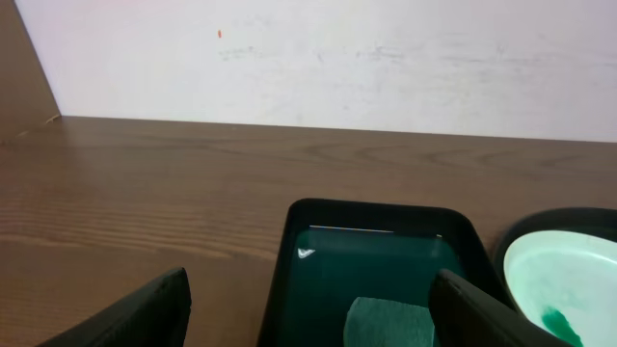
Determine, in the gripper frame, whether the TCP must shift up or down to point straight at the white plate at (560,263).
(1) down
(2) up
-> (1)
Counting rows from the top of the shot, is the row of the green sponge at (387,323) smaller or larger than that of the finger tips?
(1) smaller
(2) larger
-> (2)
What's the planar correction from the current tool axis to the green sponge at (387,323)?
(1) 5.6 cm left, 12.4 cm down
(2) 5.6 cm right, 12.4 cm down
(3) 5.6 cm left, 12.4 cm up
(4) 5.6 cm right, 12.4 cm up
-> (2)
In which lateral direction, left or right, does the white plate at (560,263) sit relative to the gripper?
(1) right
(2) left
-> (1)
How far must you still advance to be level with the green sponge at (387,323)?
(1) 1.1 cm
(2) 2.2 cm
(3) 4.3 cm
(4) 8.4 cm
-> (4)
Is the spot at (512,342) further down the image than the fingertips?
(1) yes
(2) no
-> (1)
